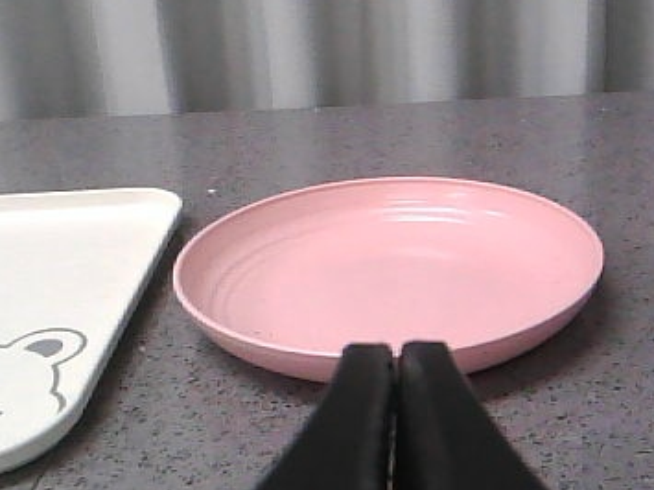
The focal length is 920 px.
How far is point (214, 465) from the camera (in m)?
0.323
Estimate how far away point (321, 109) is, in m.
0.784
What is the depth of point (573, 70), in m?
0.791
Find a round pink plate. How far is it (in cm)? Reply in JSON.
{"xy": [474, 266], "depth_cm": 44.9}
